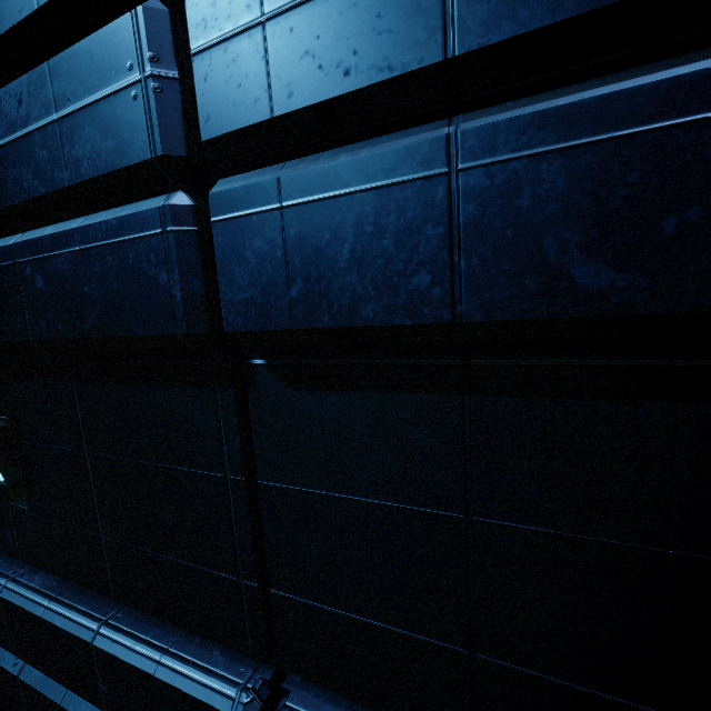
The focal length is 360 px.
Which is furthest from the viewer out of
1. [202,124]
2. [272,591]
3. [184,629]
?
[184,629]

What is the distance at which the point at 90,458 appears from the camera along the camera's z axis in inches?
114

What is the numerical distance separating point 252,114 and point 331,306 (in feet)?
3.01

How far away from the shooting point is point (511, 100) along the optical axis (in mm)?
1366

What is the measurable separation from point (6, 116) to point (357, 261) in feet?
8.65

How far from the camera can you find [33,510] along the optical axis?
341 centimetres

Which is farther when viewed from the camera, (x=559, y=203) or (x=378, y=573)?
(x=378, y=573)

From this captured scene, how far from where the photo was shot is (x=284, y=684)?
241 centimetres

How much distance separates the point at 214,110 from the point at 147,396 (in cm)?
183

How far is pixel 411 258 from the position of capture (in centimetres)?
140

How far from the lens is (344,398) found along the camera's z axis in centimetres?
186

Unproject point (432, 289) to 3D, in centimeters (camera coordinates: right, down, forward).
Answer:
(30, -26, 139)

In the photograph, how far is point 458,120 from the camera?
1310 millimetres

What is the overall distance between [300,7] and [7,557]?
5.76 metres

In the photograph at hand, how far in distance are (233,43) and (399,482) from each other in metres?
2.17

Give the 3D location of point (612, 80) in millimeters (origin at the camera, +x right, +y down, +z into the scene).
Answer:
(808, -864, 1117)

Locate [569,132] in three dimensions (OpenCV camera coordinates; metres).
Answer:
(0.68, -0.71, 1.14)

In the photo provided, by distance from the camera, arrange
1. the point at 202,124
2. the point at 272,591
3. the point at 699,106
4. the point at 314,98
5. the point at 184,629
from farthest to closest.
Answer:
the point at 184,629 → the point at 272,591 → the point at 202,124 → the point at 314,98 → the point at 699,106

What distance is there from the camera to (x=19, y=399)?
319cm

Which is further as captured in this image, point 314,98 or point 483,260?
point 314,98

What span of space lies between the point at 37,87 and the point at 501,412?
10.5 feet

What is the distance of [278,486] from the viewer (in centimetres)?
214
